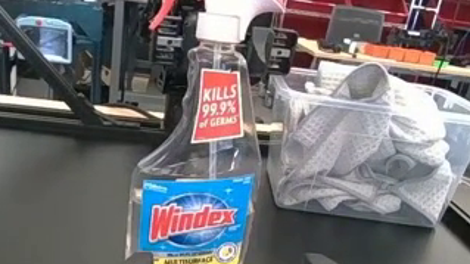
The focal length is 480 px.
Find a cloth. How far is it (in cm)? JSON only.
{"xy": [366, 146], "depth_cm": 55.5}
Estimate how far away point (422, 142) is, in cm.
54.4
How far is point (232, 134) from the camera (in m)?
0.35
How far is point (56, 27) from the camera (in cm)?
272.6
